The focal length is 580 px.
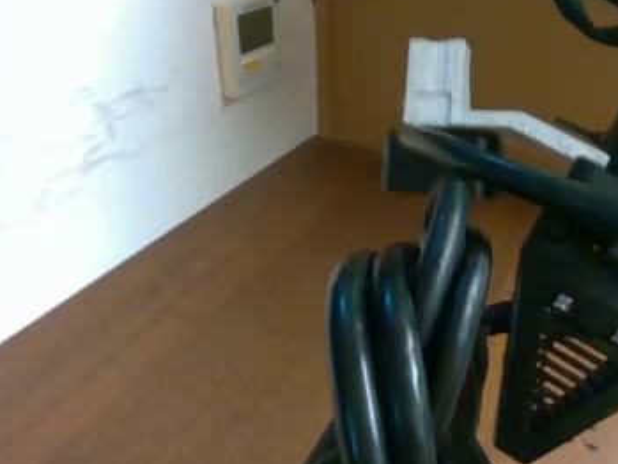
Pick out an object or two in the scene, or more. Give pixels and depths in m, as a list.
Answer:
- small control panel [250,39]: 0.808 m

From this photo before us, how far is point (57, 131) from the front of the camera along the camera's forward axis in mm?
613

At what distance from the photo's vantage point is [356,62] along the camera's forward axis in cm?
94.9

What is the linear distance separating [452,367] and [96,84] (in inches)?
24.73

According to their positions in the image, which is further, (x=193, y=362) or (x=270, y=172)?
(x=270, y=172)

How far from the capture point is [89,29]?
61.2 cm

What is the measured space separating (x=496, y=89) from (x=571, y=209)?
75.2 cm

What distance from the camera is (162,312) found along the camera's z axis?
65.5 cm

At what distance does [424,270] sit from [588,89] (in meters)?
0.799

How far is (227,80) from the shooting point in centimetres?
79.6

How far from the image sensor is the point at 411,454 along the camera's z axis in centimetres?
7.2

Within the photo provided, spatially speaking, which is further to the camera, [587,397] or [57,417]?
[57,417]

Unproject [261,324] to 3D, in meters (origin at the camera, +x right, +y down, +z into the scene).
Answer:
(-0.048, 0.098, 0.629)

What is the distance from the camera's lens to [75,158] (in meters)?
0.640

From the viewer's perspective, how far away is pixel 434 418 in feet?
0.260

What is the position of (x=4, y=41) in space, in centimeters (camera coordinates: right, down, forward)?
(-26.0, -16.6, 54.8)

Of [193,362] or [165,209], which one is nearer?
[193,362]

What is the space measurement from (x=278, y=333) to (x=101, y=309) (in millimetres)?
198
